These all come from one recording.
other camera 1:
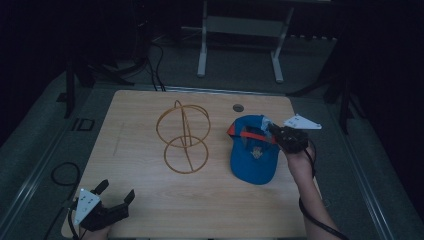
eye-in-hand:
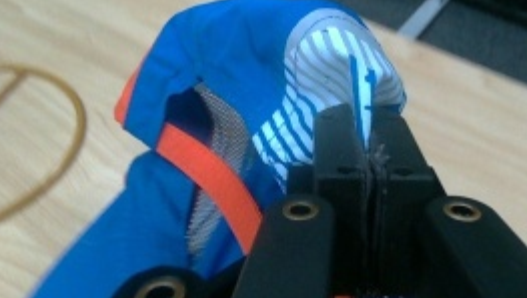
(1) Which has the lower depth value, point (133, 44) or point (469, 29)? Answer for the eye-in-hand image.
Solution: Point (133, 44) is nearer.
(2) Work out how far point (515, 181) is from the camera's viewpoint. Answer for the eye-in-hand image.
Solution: 0.31 m or so.
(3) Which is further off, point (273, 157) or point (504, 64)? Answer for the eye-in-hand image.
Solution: Point (504, 64), I'd say.
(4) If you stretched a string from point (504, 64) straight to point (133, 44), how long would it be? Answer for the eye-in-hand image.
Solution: Just about 1.38 m.
